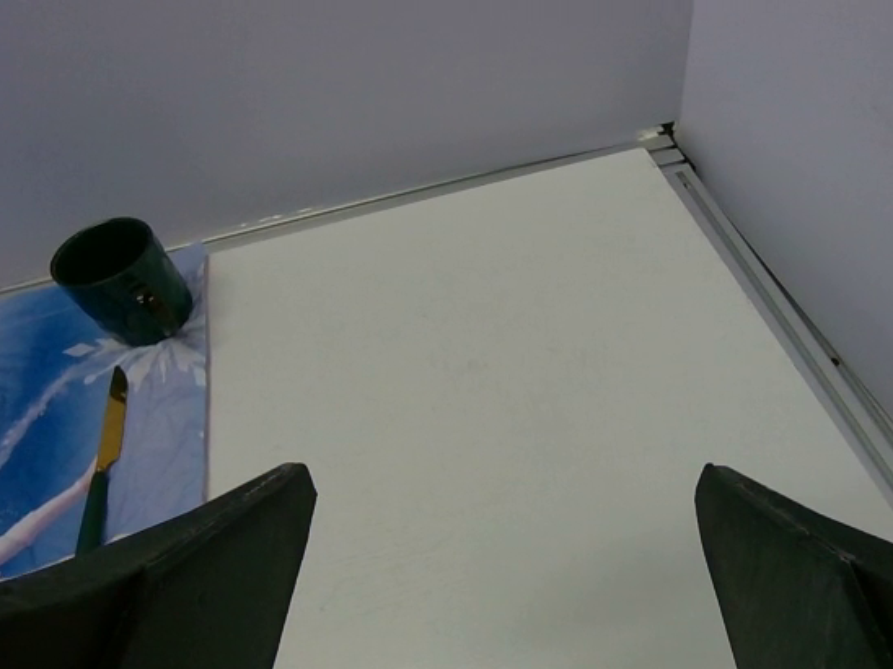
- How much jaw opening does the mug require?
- 0.084 m.
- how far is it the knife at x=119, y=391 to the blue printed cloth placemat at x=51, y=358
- 0.094 m.
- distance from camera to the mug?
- 0.551 m.
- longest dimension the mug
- 0.119 m.
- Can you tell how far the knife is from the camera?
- 0.559 m.
